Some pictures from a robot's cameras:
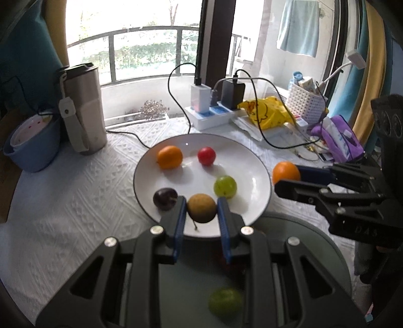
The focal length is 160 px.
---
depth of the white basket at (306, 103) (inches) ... 12.5
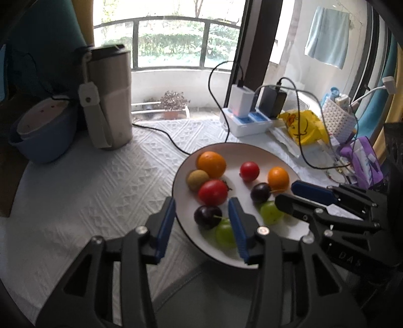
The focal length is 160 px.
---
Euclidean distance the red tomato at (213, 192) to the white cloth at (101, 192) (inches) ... 5.7
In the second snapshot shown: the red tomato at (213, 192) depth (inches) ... 6.3
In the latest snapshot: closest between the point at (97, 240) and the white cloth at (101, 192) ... point at (97, 240)
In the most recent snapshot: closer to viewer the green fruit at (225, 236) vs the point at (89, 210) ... green fruit at (225, 236)
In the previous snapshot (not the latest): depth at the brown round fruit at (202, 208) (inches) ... 4.4
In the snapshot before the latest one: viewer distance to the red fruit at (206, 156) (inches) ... 8.7
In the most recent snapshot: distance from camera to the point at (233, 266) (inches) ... 4.2
